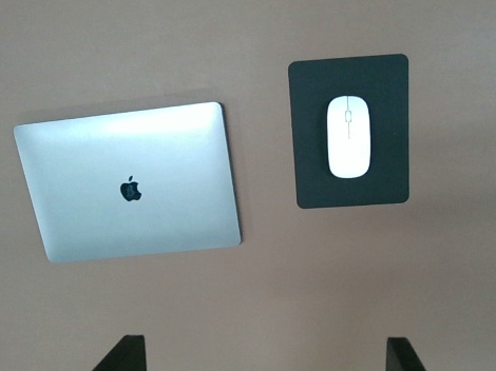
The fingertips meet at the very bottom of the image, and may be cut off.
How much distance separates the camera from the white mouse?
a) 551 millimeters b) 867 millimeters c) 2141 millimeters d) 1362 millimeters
a) 551 millimeters

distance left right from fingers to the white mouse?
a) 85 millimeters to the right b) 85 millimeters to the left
a) 85 millimeters to the right

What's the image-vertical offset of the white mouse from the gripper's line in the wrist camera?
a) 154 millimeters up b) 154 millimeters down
a) 154 millimeters up

